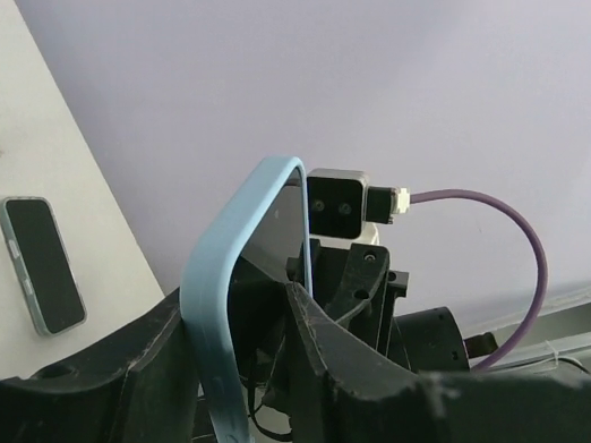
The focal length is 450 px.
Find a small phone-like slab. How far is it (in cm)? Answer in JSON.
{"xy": [36, 265], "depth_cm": 46.2}
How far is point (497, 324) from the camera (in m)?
0.87
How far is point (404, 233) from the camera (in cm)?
78.3
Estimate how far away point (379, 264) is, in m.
0.25
